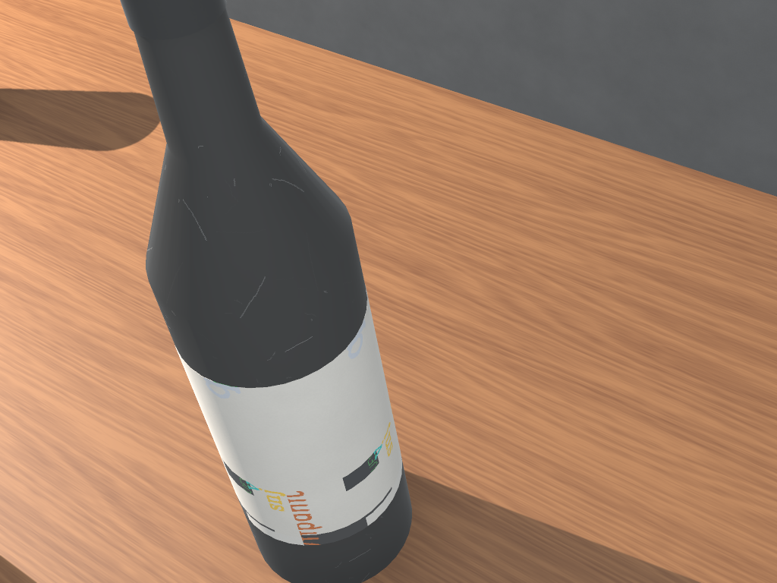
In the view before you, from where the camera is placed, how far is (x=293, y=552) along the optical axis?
49.6 cm

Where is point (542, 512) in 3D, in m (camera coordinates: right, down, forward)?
(0.072, 0.103, 0.531)

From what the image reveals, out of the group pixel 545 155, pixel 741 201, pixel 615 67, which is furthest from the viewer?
pixel 615 67

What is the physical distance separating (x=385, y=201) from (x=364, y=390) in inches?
10.58

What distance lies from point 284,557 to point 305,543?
2.1 centimetres

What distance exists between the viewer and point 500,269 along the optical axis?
0.641 metres

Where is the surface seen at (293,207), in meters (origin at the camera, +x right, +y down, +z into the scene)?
(-0.032, -0.028, 0.378)

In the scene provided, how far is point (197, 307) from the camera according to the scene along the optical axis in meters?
0.385

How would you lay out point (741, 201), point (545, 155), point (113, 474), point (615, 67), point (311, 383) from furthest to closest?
point (615, 67) → point (545, 155) → point (741, 201) → point (113, 474) → point (311, 383)

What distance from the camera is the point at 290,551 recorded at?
497 millimetres

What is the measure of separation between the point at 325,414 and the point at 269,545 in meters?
0.104

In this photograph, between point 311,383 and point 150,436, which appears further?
point 150,436

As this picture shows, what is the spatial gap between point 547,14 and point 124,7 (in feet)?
2.313

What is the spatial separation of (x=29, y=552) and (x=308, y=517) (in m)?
0.166

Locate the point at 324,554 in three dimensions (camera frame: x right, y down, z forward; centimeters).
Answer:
(-2.8, 11.5, 49.5)

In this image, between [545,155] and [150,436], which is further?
[545,155]

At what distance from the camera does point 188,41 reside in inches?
13.00

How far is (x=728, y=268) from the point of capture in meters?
0.619

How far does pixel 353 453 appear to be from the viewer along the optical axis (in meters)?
0.454

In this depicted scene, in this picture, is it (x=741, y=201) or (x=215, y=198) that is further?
(x=741, y=201)

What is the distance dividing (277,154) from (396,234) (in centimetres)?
30.1

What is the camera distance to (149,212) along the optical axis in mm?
714

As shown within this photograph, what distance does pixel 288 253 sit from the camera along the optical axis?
37.9 cm
